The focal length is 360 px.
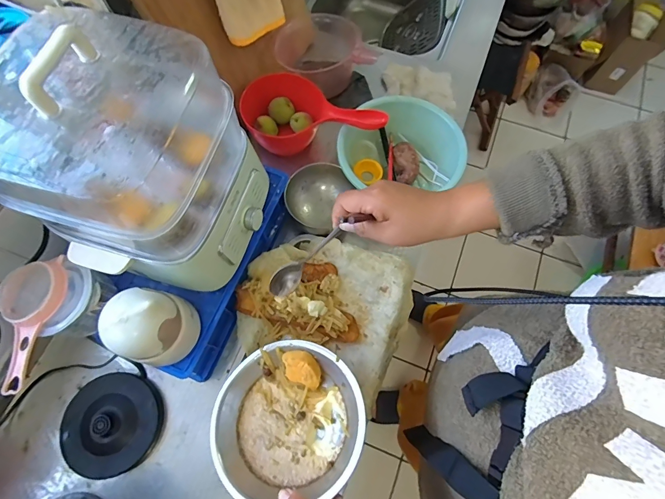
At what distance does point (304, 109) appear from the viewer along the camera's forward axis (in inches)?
28.55

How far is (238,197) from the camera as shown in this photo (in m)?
0.499

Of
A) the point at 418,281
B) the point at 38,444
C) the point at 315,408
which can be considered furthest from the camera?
the point at 418,281

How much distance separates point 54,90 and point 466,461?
1.791 feet

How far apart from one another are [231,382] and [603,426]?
0.396m

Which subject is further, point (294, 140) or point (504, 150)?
point (504, 150)

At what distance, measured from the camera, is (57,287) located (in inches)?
18.06

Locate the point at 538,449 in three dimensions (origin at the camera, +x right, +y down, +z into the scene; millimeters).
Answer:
(153, 149, 267)

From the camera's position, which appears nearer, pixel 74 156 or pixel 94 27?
pixel 74 156

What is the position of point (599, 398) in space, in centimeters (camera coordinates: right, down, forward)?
(20.7, 11.5, 27.7)

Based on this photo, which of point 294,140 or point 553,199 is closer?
point 553,199

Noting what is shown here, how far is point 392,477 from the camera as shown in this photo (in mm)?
1220

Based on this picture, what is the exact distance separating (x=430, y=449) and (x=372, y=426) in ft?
3.180

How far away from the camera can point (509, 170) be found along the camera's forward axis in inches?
14.22

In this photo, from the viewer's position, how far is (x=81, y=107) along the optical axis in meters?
0.329

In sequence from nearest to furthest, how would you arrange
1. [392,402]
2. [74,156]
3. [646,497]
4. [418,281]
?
[646,497]
[74,156]
[392,402]
[418,281]

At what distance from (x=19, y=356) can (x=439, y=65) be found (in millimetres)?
929

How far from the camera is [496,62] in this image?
5.189 ft

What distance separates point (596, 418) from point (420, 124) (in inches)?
22.61

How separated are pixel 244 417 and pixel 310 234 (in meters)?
0.304

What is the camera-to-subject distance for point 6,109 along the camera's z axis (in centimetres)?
32.9

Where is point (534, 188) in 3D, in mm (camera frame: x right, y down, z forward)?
(192, -58, 341)

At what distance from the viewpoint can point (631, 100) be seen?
182.9 centimetres
